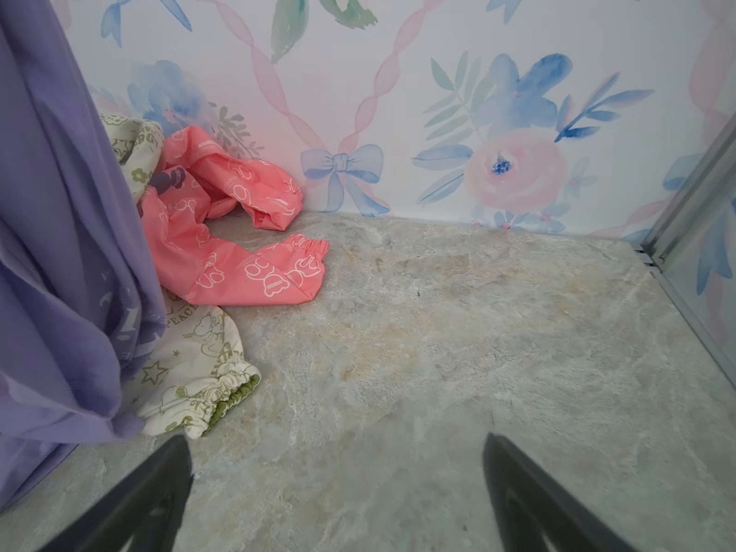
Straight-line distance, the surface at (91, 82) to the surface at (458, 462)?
about 29.3 inches
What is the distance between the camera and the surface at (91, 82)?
about 19.0 inches
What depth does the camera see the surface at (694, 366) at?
about 14.0 inches
